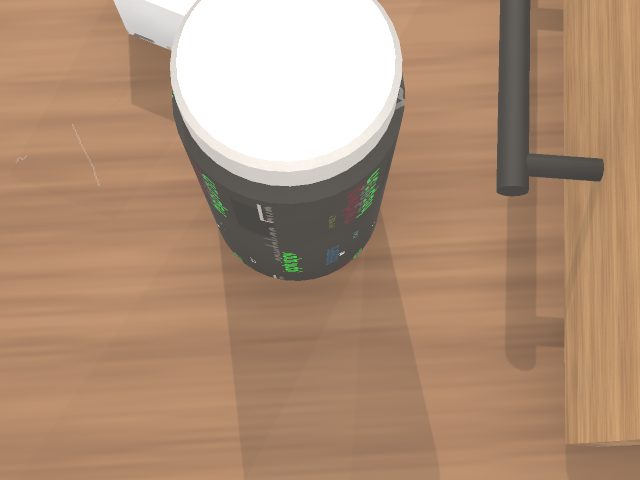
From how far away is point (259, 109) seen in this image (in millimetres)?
203

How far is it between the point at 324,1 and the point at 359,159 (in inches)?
1.68

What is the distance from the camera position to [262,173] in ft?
0.669

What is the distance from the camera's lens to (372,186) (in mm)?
237

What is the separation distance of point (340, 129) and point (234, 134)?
1.05 inches

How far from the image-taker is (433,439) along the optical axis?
30.1 cm

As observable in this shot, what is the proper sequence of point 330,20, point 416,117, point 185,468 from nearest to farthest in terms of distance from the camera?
point 330,20 < point 185,468 < point 416,117

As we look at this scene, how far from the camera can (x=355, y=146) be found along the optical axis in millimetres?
202

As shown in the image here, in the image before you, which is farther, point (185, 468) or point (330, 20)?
point (185, 468)

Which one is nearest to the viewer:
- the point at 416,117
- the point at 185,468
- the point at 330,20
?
the point at 330,20

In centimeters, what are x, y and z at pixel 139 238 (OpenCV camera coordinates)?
(-7.2, -0.1, 32.2)

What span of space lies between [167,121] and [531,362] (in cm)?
17.6

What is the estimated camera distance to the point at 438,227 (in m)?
0.323

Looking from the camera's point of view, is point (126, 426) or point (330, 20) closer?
point (330, 20)

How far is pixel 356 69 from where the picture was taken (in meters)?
0.206

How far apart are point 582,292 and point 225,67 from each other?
0.155 m

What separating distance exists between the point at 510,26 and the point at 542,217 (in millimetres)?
81

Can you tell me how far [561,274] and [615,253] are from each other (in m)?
0.064

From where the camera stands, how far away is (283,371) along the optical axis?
30.8 centimetres

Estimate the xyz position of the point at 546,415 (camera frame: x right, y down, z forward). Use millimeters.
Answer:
(86, 66, 304)

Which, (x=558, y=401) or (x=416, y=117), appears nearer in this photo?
(x=558, y=401)

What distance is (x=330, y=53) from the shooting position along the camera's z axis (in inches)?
8.17

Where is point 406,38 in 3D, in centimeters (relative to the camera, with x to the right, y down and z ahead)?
(3.7, -8.7, 34.6)
